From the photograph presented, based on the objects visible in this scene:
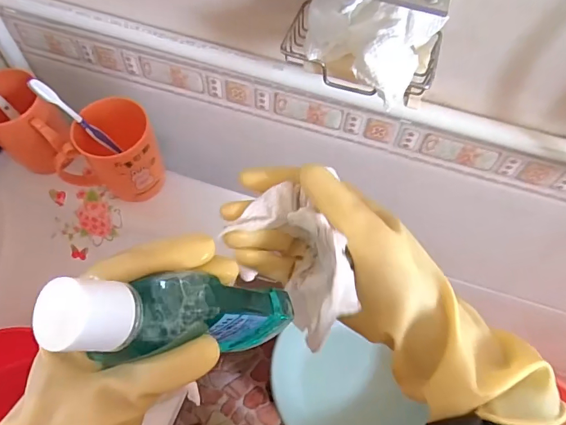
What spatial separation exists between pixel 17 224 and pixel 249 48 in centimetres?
40.3

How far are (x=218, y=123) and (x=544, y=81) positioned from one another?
19.37 inches

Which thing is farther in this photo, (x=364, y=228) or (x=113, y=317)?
(x=364, y=228)

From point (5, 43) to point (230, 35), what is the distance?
1.222ft

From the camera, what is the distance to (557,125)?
47.8 centimetres

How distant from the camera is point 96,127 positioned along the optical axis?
484 mm

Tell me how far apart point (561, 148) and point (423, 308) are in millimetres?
316

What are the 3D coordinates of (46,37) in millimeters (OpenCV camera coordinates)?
(-347, -257, 631)

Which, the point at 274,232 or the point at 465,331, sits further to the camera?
the point at 274,232

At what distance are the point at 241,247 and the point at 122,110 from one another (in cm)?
28.4

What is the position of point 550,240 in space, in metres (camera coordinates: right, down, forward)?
(0.441, 0.046, 0.708)

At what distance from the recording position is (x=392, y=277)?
27.2cm

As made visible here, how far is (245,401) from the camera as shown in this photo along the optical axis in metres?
1.238

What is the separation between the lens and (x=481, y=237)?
0.768 meters

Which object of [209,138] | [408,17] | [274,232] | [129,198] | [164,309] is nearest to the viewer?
[164,309]

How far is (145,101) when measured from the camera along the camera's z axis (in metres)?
0.686

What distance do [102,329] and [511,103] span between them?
47.5 cm

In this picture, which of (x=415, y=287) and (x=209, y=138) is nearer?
(x=415, y=287)

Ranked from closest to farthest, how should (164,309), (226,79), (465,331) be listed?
(164,309)
(465,331)
(226,79)

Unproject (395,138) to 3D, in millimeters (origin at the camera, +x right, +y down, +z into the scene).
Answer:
(151, -98, 575)

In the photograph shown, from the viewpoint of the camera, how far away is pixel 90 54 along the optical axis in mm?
627

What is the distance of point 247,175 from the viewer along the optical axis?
313mm

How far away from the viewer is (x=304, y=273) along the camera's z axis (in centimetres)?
31.6
